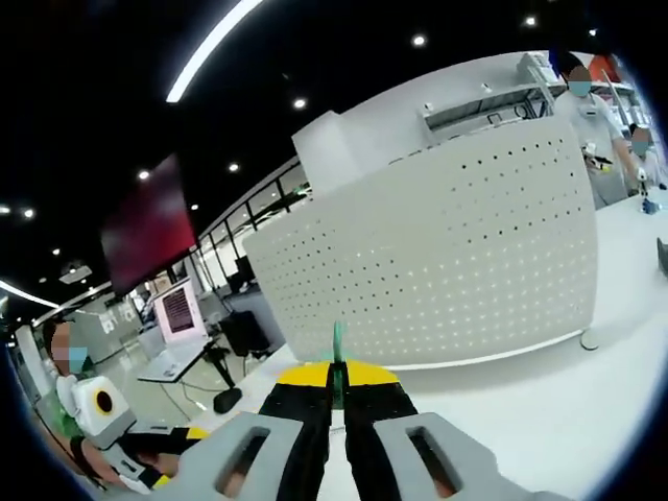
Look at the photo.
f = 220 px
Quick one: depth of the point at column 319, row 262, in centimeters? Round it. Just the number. 42
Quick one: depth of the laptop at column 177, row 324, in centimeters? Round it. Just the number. 70
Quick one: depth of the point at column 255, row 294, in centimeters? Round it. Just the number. 237
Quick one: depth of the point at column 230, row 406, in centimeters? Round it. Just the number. 42
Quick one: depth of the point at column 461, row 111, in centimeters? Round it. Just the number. 162
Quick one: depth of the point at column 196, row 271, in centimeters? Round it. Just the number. 521
